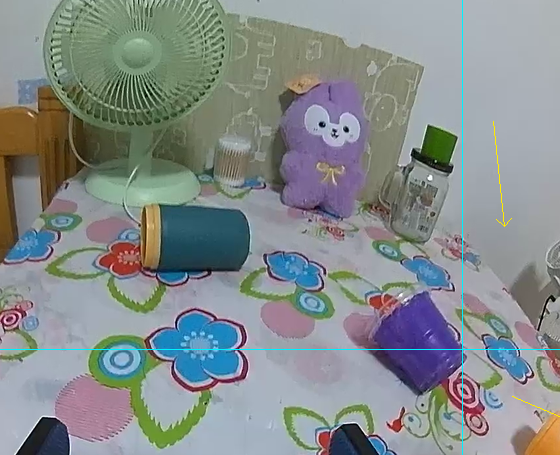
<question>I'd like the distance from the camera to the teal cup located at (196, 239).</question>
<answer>15.6 inches.</answer>
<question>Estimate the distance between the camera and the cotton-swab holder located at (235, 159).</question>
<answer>25.8 inches.</answer>
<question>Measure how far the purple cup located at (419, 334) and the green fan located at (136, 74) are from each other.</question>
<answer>15.3 inches.</answer>
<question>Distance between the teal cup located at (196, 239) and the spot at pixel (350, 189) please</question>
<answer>12.6 inches.</answer>
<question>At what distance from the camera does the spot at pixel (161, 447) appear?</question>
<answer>8.8 inches.</answer>
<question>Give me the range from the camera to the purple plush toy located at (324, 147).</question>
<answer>24.1 inches.</answer>
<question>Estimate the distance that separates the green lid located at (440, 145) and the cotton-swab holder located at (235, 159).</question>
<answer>12.9 inches.</answer>
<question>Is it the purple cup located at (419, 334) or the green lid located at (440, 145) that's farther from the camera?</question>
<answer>The green lid.</answer>
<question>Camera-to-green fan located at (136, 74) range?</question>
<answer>16.4 inches.</answer>
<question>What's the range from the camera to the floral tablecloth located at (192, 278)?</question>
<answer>15.9 inches.</answer>
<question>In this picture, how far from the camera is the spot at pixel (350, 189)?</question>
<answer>25.1 inches.</answer>
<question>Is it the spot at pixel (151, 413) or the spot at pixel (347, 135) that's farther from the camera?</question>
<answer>The spot at pixel (347, 135).</answer>
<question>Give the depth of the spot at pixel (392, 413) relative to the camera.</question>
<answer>11.9 inches.</answer>
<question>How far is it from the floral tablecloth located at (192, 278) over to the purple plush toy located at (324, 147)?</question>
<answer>12.4 inches.</answer>
